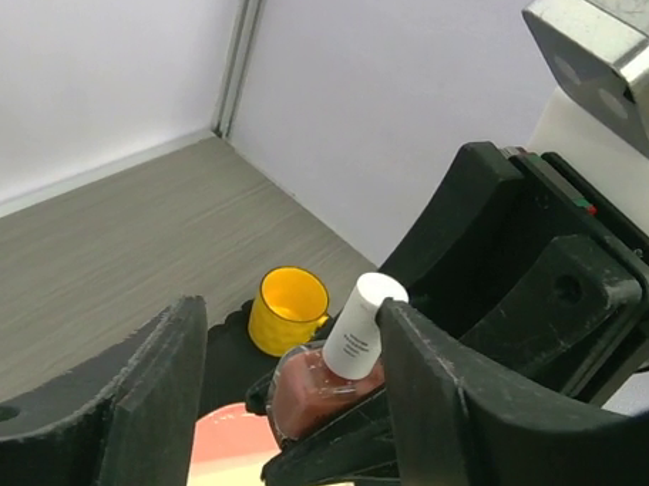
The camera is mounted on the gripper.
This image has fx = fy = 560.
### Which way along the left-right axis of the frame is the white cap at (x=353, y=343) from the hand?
right

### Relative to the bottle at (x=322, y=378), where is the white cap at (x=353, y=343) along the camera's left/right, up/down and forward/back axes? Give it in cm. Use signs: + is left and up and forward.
(-0.9, +1.3, -1.1)

